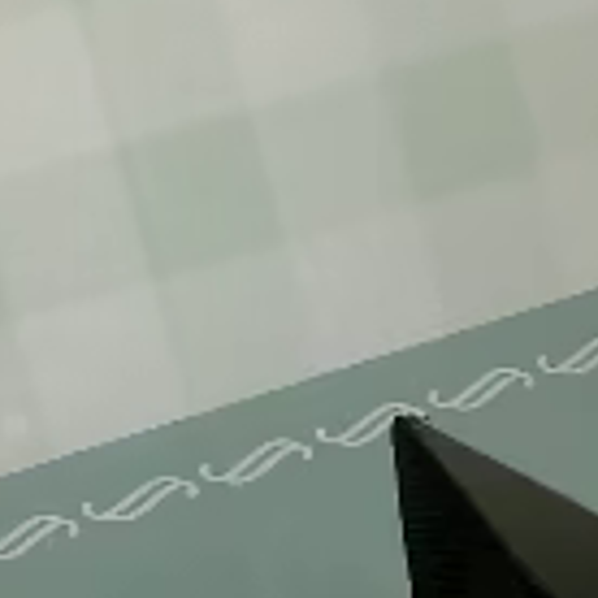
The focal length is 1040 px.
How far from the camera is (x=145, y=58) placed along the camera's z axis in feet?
0.927

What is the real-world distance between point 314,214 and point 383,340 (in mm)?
42

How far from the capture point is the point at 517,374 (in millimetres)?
318

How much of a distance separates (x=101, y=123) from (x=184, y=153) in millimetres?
24

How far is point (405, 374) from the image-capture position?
0.309m

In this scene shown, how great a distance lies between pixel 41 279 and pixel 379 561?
5.08 inches

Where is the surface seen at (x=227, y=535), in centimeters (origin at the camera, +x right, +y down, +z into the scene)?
(-2.1, 6.8, 30.0)

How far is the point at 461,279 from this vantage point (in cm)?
31.1

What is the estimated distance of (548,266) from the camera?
31.7cm

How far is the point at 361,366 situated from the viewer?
30.6 cm

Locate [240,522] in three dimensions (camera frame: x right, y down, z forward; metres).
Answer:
(-0.017, 0.065, 0.301)

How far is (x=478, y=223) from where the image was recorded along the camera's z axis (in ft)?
1.020

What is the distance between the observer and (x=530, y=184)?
0.314 meters

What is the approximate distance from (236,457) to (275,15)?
12.5 cm

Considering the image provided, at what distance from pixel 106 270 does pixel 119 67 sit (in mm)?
56

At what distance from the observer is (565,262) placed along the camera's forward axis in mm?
319

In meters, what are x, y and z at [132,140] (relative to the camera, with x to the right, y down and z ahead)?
(-0.046, -0.044, 0.284)

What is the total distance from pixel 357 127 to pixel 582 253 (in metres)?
0.079
